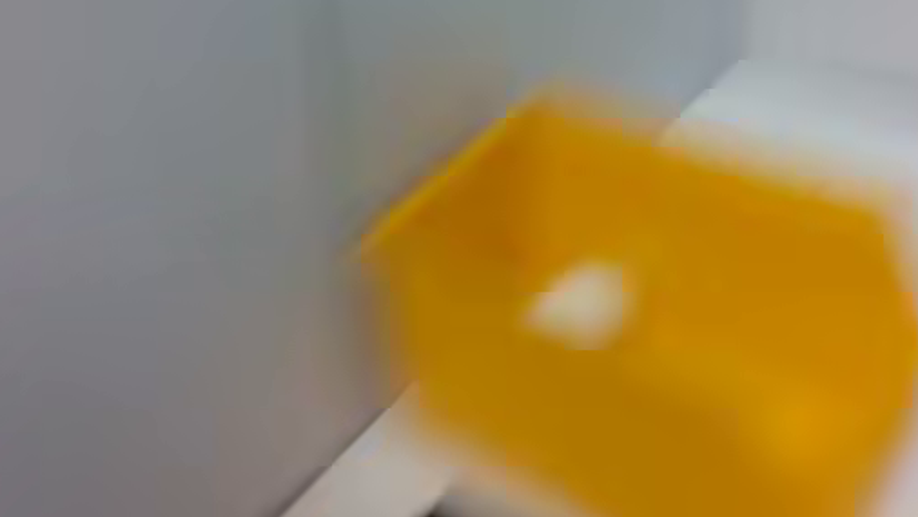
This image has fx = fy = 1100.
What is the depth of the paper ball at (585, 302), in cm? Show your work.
Actual size ≈ 4.1 cm
Endpoints: (552, 284), (621, 321)
Size in pixels = √((621 - 552)² + (321 - 284)²) = 78 px
Depth = focal length · actual size / size in pixels = 1100 · 4.1 / 78 = 57.8 cm
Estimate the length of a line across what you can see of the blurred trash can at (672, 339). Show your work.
Actual size ≈ 22.9 cm
Endpoints: (396, 204), (891, 446)
Size in pixels = √((891 - 396)² + (446 - 204)²) = 551 px
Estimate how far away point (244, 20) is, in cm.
39.3
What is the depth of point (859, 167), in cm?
66.2
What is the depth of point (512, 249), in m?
0.559
